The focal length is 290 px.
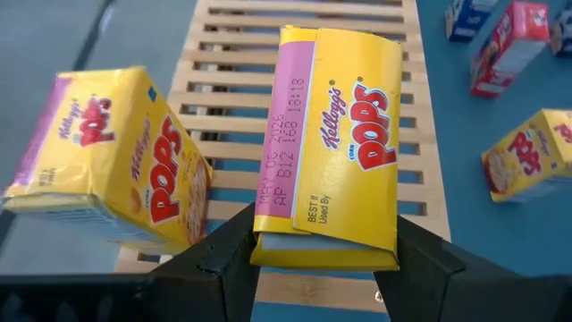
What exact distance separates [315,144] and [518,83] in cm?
57.2

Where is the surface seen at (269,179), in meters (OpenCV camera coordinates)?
(-0.005, 0.004, 0.077)

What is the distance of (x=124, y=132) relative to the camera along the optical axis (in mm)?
128

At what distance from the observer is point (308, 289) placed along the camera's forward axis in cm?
20.7

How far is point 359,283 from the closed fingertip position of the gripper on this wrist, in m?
0.13

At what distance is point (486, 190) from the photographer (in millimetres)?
409

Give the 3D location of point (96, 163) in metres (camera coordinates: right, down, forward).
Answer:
(-0.077, 0.000, 0.116)

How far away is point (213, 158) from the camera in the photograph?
25.9cm

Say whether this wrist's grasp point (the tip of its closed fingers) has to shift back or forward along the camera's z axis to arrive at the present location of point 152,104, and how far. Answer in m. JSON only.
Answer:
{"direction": "forward", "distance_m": 0.042}

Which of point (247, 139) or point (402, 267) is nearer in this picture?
point (402, 267)

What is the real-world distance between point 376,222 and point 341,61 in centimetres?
4.5

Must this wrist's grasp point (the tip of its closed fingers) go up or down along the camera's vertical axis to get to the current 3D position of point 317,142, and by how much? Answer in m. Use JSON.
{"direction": "up", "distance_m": 0.025}

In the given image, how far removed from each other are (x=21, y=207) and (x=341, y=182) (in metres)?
0.13

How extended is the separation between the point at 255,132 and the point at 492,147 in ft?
1.25

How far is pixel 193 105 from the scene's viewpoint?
279 mm

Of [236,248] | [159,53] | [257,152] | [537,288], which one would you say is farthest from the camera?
[159,53]

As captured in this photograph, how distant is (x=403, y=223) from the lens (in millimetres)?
85

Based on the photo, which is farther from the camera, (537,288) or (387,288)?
(387,288)

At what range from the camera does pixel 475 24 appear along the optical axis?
1.587 feet

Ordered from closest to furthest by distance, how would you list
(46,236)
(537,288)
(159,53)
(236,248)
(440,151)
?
1. (537,288)
2. (236,248)
3. (440,151)
4. (46,236)
5. (159,53)

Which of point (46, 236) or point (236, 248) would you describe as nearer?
point (236, 248)

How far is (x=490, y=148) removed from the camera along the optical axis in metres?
0.41

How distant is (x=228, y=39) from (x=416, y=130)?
0.21 m

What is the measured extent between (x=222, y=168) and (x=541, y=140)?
349mm

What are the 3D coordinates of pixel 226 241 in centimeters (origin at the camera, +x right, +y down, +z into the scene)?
(-1.5, 2.0, 7.2)

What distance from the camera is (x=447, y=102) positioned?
46.9 cm

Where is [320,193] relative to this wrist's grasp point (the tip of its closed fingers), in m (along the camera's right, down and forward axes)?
(-0.002, -0.012, -0.037)
